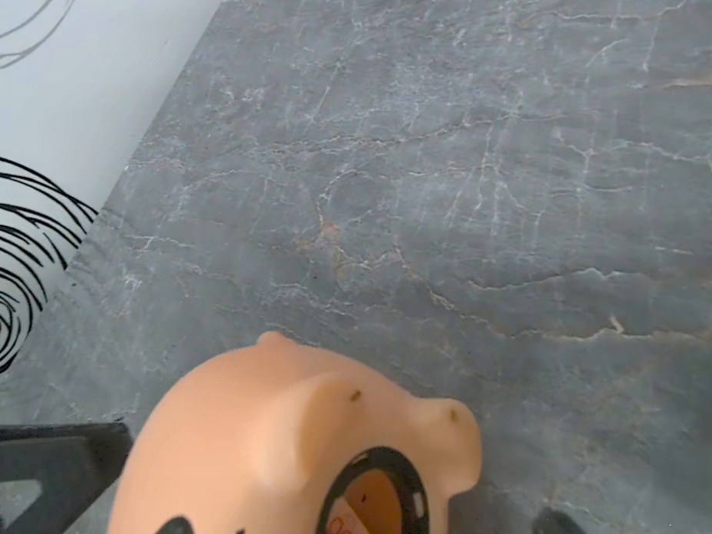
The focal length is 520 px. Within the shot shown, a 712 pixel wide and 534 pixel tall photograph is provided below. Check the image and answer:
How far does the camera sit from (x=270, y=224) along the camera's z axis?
1.021 feet

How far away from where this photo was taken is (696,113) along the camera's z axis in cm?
18.7

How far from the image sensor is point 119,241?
0.413 metres

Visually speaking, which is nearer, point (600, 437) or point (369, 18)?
point (600, 437)

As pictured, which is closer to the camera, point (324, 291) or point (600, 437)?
point (600, 437)

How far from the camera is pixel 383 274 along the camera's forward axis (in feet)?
0.812

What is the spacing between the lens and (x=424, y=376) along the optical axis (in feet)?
0.713

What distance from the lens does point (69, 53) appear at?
1.506 ft

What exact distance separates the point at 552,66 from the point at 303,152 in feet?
0.492

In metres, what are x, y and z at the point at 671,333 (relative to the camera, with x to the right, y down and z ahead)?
(0.104, 0.020, 0.169)

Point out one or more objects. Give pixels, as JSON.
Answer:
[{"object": "pig", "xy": [267, 425]}]

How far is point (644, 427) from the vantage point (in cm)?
16.5

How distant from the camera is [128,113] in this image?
0.506 metres

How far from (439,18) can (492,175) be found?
0.108 metres

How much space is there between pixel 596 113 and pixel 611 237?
53 mm

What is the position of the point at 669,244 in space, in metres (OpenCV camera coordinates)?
(0.110, -0.008, 0.178)

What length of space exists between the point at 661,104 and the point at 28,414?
1.493 feet

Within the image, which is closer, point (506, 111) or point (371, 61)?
point (506, 111)
